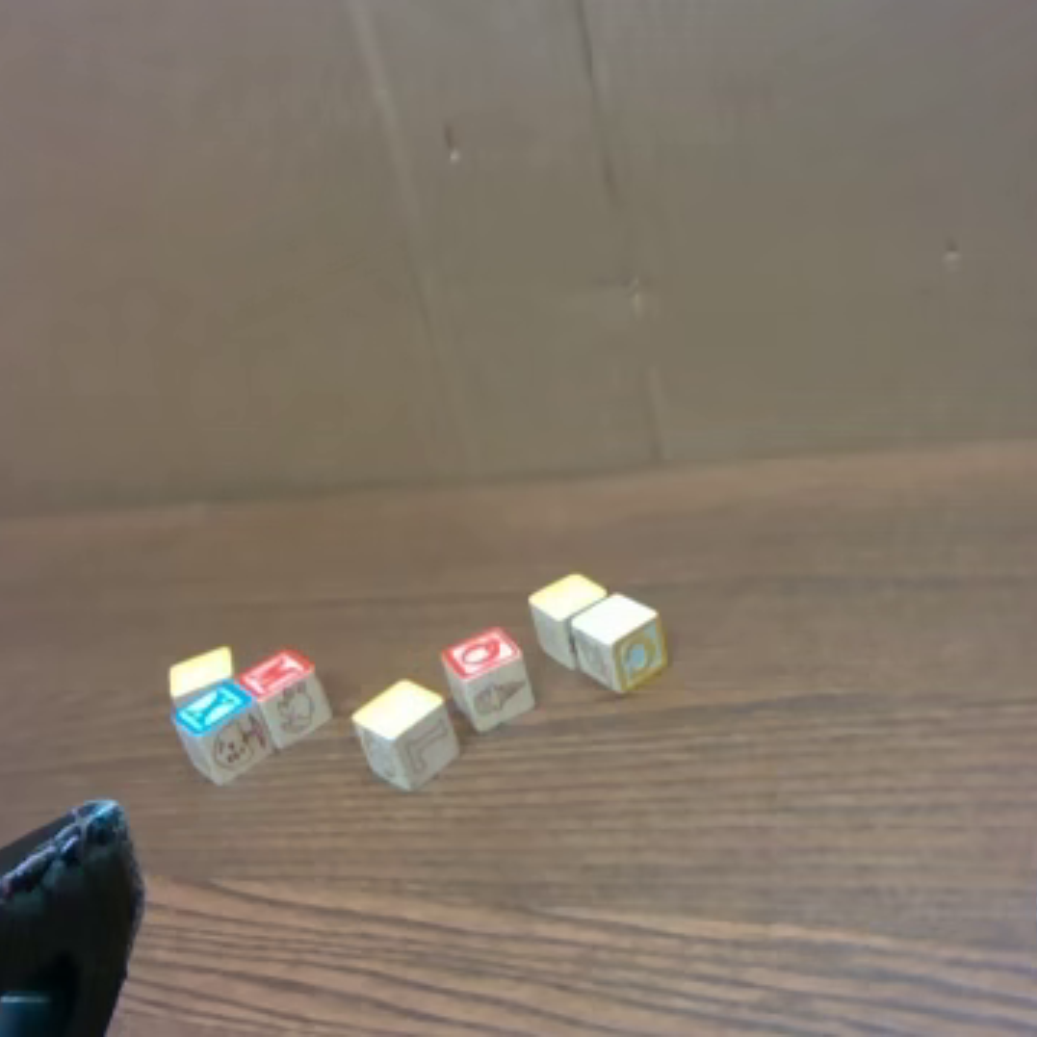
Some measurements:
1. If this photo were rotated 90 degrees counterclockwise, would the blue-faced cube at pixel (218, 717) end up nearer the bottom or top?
bottom
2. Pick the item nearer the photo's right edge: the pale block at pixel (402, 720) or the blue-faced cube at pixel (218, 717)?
the pale block
